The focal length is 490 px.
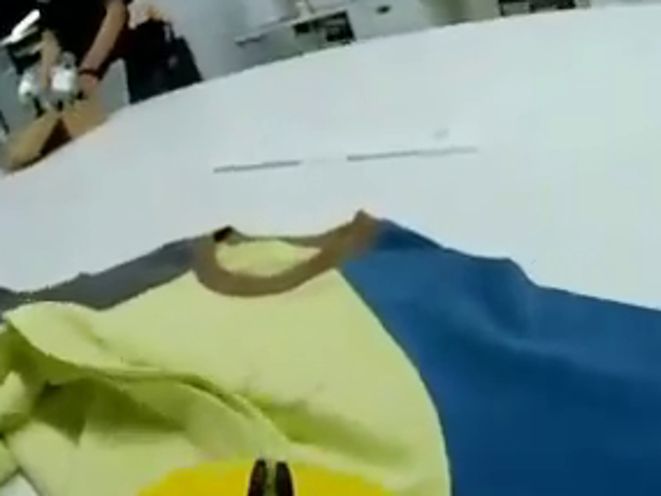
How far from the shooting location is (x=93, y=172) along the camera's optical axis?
0.75 m

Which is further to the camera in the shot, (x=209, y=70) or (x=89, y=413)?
(x=209, y=70)

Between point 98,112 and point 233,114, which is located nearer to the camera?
point 233,114

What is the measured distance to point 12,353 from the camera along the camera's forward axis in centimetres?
22.9

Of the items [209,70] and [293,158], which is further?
[209,70]

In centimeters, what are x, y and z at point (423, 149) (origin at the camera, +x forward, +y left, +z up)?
(41.0, -8.0, 8.3)

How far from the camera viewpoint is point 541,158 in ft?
1.10

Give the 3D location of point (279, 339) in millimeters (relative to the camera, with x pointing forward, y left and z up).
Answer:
(247, 25, -47)

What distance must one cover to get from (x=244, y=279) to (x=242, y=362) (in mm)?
80

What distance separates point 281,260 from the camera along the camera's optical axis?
12.20 inches

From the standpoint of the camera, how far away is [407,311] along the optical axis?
236mm

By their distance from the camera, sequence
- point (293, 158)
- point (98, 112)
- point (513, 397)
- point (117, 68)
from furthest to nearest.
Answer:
point (117, 68) > point (98, 112) > point (293, 158) > point (513, 397)

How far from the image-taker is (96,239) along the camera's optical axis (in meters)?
0.47

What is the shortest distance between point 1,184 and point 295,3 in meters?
2.02

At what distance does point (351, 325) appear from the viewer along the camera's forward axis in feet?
0.79

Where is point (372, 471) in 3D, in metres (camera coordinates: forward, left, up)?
(0.162, -0.017, -0.079)

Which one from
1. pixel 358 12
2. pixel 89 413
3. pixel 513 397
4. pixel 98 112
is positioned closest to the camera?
pixel 513 397

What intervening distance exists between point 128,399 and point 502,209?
0.24 meters

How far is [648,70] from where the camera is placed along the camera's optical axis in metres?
0.42

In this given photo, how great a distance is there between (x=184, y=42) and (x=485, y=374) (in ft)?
9.29

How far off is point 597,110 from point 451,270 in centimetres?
24.9

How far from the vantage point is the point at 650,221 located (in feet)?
0.78

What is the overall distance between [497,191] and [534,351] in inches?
6.01
